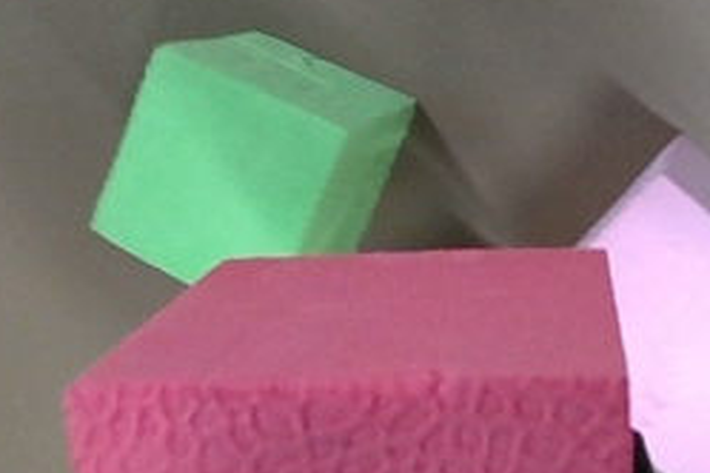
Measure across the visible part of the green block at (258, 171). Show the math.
Physical size ≈ 7.7 cm
Edge pixels: (129, 117), (368, 217)
Size in the image = sqrt((368 - 129)^2 + (217 - 117)^2) = 259 px
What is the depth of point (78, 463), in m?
0.12
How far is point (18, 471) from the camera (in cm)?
39.9
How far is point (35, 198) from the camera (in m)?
0.38
